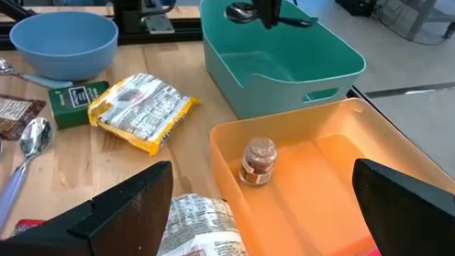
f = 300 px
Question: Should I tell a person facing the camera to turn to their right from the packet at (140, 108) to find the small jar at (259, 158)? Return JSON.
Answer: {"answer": "no"}

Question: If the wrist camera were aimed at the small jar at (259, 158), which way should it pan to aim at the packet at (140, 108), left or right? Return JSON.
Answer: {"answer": "left"}

